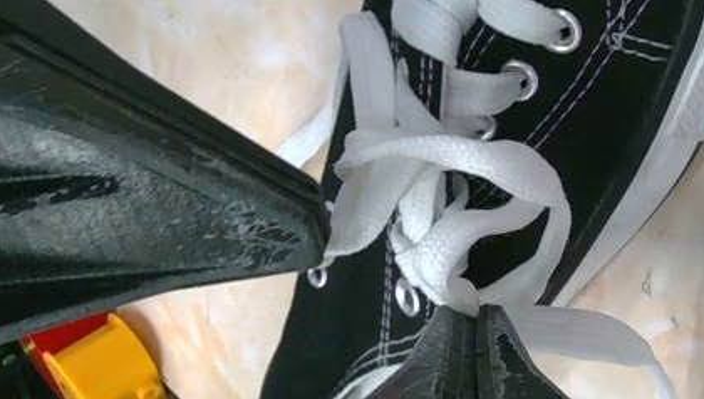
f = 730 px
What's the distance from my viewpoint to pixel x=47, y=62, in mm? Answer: 119 millimeters
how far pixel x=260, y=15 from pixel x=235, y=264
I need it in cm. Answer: 14.4 centimeters
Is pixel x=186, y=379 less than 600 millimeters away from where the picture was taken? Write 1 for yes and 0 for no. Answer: 1
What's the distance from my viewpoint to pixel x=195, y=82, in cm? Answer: 29.2 centimeters
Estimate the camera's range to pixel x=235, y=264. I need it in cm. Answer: 13.5 centimeters
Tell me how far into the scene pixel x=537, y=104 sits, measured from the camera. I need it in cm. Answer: 15.7 centimeters
